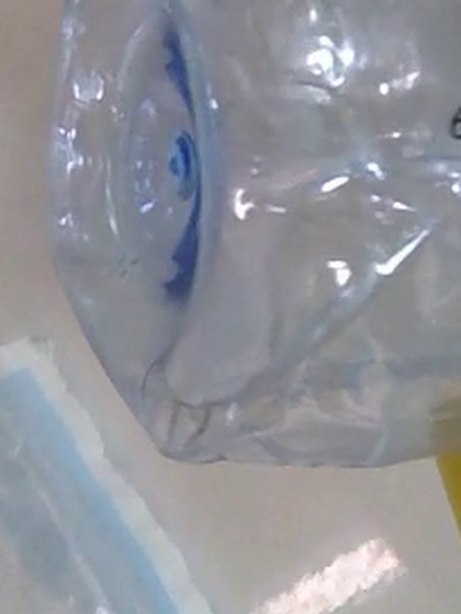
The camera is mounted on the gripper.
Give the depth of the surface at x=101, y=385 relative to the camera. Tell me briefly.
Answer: About 6.0 inches from the camera.
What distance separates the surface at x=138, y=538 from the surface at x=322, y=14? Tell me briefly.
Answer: About 4.4 inches.
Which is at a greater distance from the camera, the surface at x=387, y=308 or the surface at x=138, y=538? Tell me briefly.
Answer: The surface at x=138, y=538 is the more distant one.
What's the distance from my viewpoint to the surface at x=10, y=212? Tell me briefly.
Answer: I'd say 5.8 inches.
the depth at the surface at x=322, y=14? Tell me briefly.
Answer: Estimated at 2.6 inches.
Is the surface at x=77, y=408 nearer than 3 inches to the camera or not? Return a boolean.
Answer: False
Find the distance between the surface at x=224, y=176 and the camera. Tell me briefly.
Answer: 2.7 inches, roughly.
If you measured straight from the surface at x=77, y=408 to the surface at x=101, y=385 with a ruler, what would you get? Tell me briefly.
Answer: roughly 0.2 inches
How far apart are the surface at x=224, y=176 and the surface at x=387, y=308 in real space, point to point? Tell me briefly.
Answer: I get 0.6 inches.
